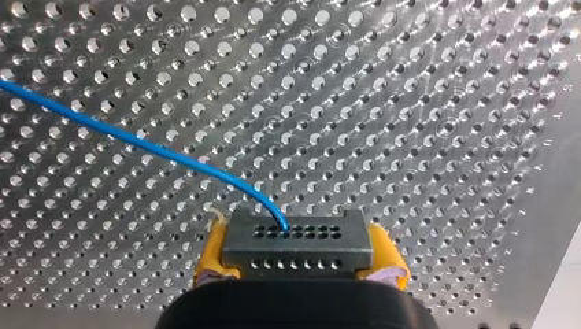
camera depth of the point at (262, 54): 252 millimeters.
the point at (529, 87) → the point at (262, 54) length: 171 millimeters.
the point at (207, 270)-the point at (39, 315) closer to camera: The point at (207, 270).
camera-to-point at (71, 154) distance: 283 millimeters.
measured depth of the point at (128, 69): 255 millimeters.
